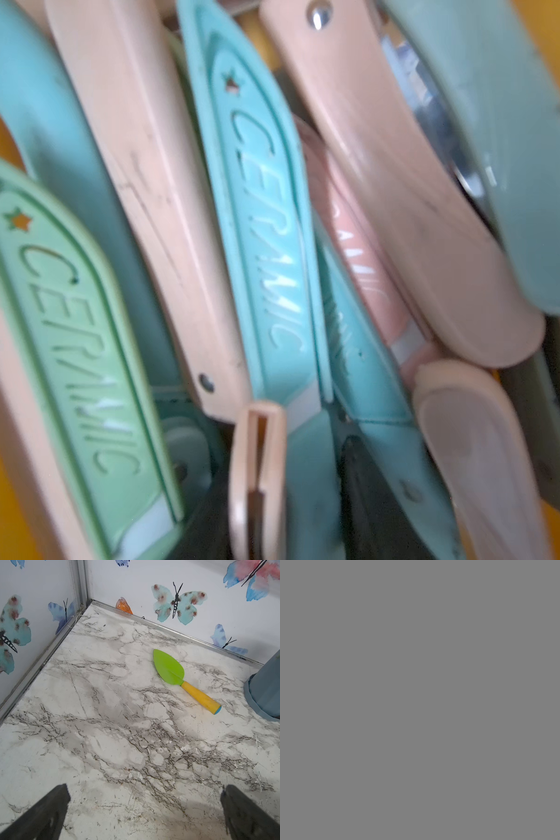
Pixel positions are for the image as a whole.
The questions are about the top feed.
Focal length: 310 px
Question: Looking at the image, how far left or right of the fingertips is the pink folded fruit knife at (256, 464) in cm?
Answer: Left by 0.7 cm

